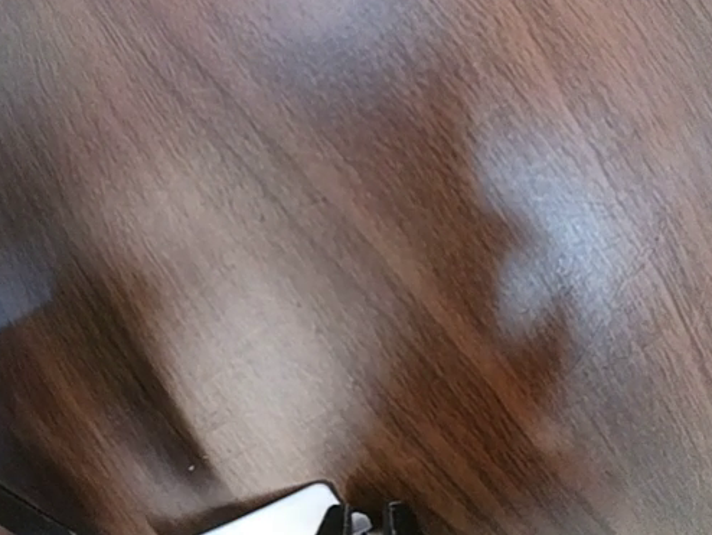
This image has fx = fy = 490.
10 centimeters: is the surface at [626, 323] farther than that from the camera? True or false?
false
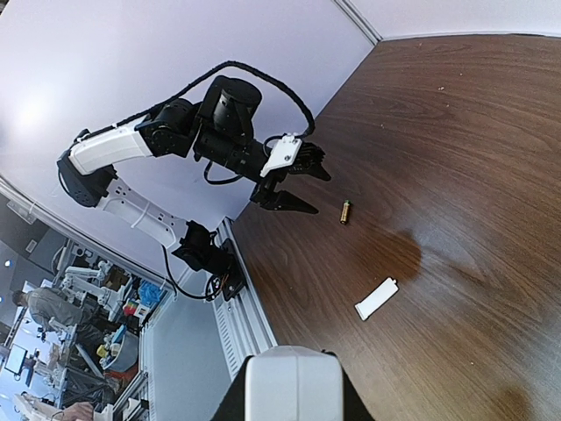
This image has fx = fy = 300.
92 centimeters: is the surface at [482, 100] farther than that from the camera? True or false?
false
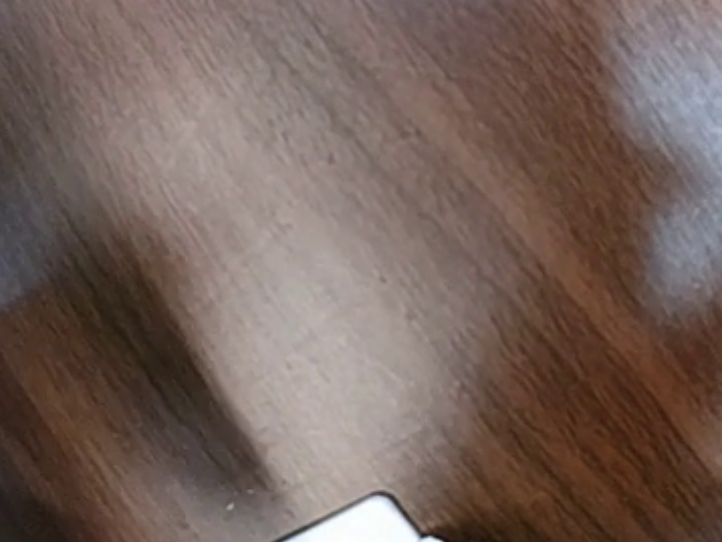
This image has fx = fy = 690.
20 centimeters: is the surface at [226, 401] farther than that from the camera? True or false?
false
